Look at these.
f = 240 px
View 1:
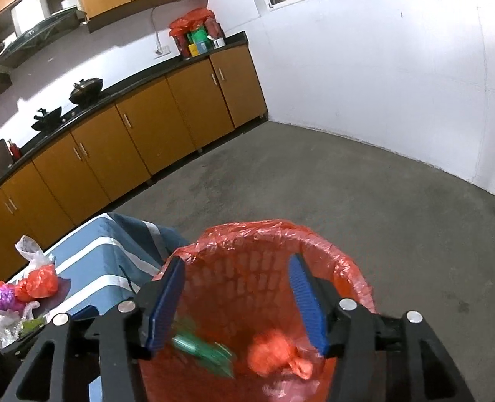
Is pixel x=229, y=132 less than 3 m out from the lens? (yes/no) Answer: Yes
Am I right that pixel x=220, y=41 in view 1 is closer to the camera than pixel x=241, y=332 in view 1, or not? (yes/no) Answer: No
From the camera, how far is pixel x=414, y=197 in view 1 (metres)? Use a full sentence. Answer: Measured from the camera, pixel x=414, y=197 in view 1 is 0.89 m away.
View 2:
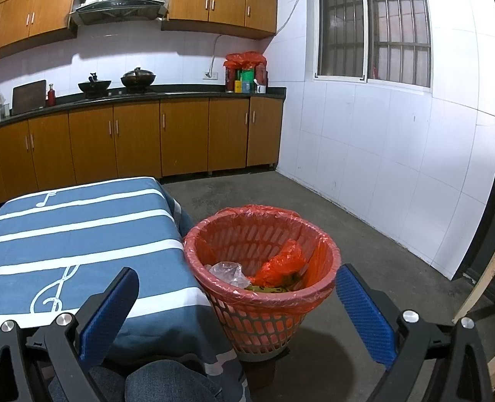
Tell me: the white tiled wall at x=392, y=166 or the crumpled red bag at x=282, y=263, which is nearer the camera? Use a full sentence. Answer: Between the white tiled wall at x=392, y=166 and the crumpled red bag at x=282, y=263, the one that comes first in depth is the crumpled red bag.
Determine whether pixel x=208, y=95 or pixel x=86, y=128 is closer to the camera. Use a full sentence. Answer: Of pixel x=208, y=95 and pixel x=86, y=128, the lower depth value goes to pixel x=86, y=128.
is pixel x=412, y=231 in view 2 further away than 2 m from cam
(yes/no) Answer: No
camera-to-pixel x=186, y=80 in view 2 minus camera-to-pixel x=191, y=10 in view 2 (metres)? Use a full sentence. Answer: The depth of pixel x=186, y=80 in view 2 minus the depth of pixel x=191, y=10 in view 2 comes out to 0.60 m.
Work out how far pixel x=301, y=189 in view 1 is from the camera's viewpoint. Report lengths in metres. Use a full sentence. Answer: From where the picture was taken, pixel x=301, y=189 in view 1 is about 1.20 m away.
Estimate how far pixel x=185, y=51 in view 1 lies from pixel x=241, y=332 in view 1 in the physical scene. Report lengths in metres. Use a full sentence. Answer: The actual distance between pixel x=241, y=332 in view 1 and pixel x=185, y=51 in view 1 is close to 2.25 m.
